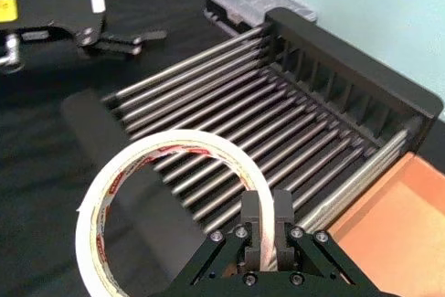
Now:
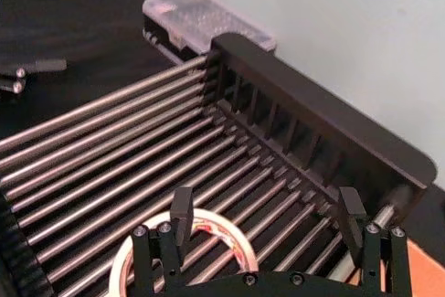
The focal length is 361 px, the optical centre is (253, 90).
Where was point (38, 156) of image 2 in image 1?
[146, 102]
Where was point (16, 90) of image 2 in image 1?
[136, 53]
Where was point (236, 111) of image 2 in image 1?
[285, 71]
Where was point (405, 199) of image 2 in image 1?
[416, 126]
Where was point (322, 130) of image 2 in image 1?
[354, 79]
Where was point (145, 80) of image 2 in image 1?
[217, 46]
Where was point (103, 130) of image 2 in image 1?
[187, 84]
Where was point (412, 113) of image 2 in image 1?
[433, 68]
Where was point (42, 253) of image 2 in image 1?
[156, 165]
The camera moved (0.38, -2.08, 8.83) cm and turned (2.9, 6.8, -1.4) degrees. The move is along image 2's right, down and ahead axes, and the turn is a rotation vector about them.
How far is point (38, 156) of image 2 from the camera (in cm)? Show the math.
Same point in image 1: (146, 102)
Lens distortion: small
With the camera's turn undone = (146, 102) rotated by (-2.9, -6.8, 1.4) degrees = (97, 118)
Parallax in x = 97 − 38 = 59 px
Pixels from centre = 97 − 253 = -156 px
Depth = (focal length × move right − pixels from centre × move ahead) ÷ parallax = (361 × 0.38 − (-156) × 8.83) ÷ 59 = (137.18 − (-1377.48)) ÷ 59 = 1514.66 ÷ 59 = 25.7 cm
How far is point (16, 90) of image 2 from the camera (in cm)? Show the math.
Same point in image 1: (136, 53)
Lens distortion: small
With the camera's turn undone = (136, 53) rotated by (-2.9, -6.8, 1.4) degrees = (88, 67)
Parallax in x = 88 − 16 = 72 px
Pixels from centre = 88 − 253 = -165 px
Depth = (focal length × move right − pixels from centre × move ahead) ÷ parallax = (361 × 0.38 − (-165) × 8.83) ÷ 72 = (137.18 − (-1456.95)) ÷ 72 = 1594.13 ÷ 72 = 22.1 cm
